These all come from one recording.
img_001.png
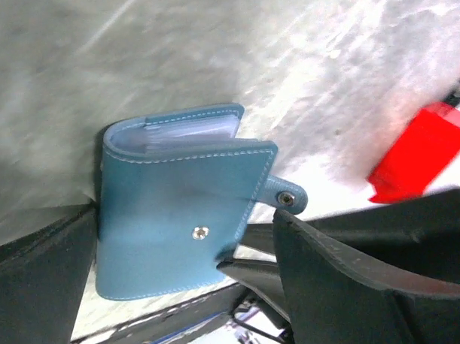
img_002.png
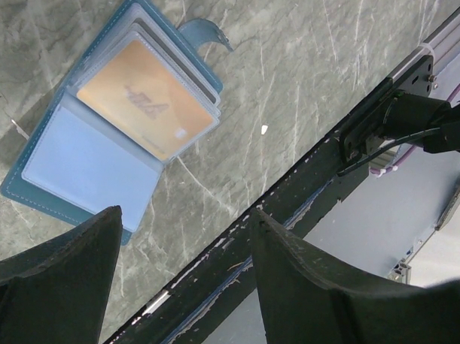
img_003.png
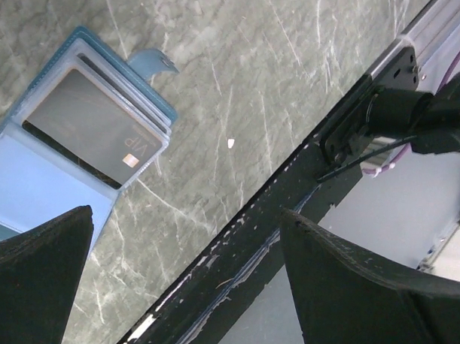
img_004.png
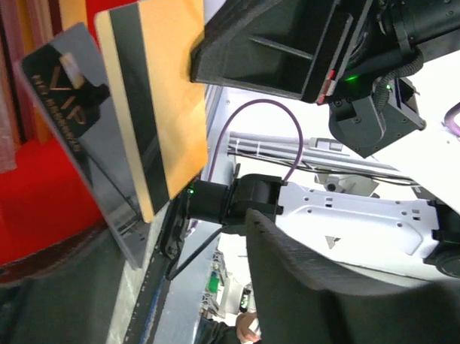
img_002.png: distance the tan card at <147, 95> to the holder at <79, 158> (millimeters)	61
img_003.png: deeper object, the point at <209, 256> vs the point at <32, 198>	point at <209, 256>
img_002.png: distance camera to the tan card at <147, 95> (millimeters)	216
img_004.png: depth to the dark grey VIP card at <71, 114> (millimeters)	100
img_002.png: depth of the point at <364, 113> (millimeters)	439
